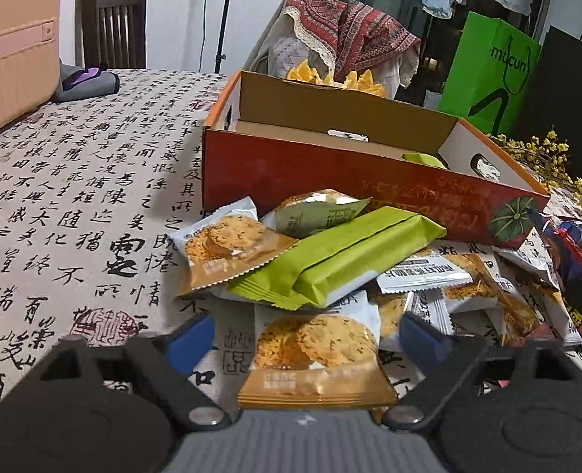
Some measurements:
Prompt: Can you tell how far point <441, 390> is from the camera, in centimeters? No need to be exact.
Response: 7 cm.

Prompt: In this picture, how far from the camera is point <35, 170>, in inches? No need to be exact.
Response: 11 in.

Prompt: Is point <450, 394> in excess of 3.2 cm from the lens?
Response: Yep.

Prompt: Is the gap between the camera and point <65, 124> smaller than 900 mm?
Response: Yep.

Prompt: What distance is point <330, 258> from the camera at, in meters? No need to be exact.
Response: 0.18 m.

